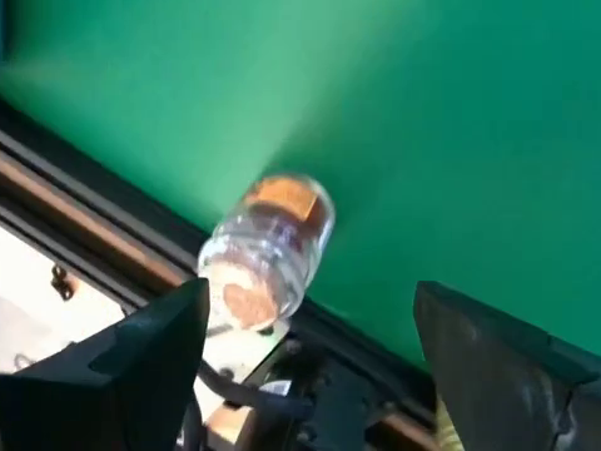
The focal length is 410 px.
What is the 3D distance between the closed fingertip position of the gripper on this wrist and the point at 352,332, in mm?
111

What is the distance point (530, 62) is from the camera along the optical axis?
0.428 feet

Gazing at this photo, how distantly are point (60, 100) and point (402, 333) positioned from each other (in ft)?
0.670

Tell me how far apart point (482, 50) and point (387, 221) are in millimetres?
71

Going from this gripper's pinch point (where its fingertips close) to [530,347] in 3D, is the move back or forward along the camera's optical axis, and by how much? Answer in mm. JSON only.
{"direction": "back", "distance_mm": 38}

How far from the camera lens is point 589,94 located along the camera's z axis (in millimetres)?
132

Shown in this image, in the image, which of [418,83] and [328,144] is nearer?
[418,83]

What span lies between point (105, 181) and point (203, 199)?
0.054m

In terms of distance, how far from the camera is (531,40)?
128 mm

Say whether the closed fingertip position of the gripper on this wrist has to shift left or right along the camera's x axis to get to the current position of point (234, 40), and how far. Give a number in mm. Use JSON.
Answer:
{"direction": "left", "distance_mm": 25}

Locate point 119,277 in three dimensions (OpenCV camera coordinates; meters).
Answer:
(-0.109, 0.031, 0.234)

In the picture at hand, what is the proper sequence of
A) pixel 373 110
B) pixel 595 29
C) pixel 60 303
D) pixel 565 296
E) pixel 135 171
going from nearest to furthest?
pixel 595 29 < pixel 373 110 < pixel 565 296 < pixel 135 171 < pixel 60 303

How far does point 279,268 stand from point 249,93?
7.3cm

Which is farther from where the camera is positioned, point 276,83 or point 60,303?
point 60,303

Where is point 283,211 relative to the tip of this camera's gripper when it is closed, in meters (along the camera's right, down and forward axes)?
(-0.007, -0.026, 0.038)

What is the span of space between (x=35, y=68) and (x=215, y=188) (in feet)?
0.337

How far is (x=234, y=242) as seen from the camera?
0.133 m

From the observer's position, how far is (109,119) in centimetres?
18.6

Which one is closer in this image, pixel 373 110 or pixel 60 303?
pixel 373 110

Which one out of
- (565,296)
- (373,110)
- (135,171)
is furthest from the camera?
(135,171)

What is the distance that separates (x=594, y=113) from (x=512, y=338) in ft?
0.318

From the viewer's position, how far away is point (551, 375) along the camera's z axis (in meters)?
0.065

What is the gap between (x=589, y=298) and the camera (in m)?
0.169

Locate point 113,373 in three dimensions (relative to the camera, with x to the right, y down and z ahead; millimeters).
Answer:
(-31, 24, 63)

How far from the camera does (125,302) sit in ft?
0.780

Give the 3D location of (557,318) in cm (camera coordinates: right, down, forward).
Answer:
(10.7, 3.9, 17.8)

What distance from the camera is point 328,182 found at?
0.172 metres
